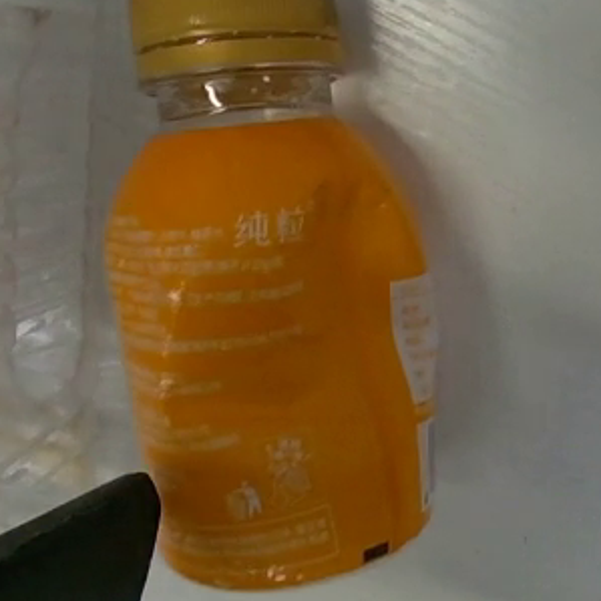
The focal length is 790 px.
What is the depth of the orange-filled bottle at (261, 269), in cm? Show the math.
Real span ≈ 5.9 cm
Opposite edges: (114, 297), (420, 240)
Apparent span = √((420 - 114)² + (297 - 240)²) = 311 px
Distance from the camera = focal length · real span / apparent span = 790 · 5.9 / 311 = 15.0 cm
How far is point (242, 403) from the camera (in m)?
0.143
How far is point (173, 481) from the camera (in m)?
0.148
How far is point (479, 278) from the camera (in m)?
0.184
